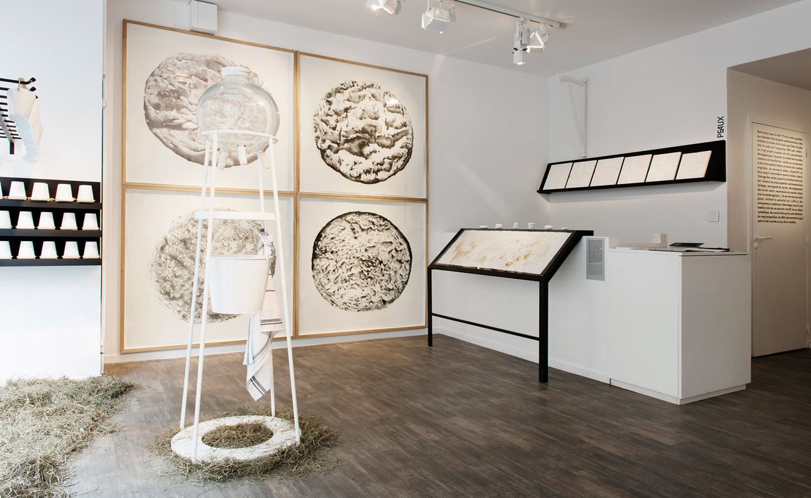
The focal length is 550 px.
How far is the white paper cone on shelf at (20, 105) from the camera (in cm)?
338.9
